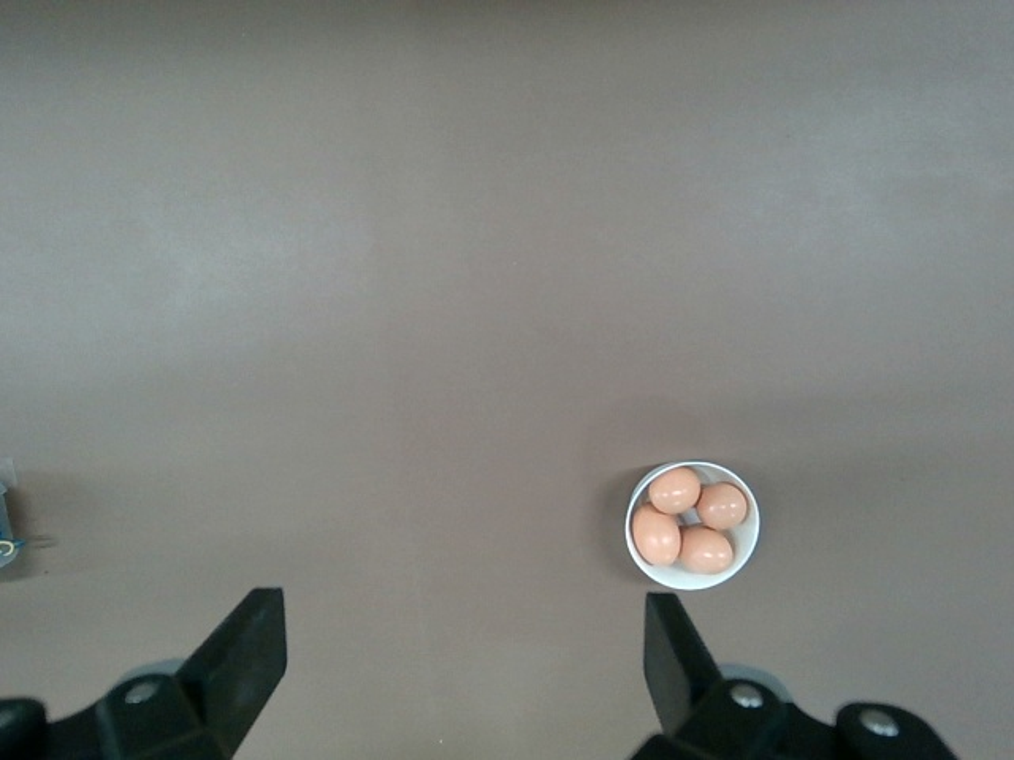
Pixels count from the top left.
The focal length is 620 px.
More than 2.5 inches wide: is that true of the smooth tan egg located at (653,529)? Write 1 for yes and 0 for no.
0
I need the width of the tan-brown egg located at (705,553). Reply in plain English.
To grasp the tan-brown egg located at (705,553), the gripper must open about 1.7 inches.
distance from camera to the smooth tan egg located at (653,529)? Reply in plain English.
The smooth tan egg located at (653,529) has a depth from the camera of 21.4 inches.
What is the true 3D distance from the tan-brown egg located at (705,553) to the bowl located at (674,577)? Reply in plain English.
As the crow flies, the tan-brown egg located at (705,553) to the bowl located at (674,577) is 1.6 inches.
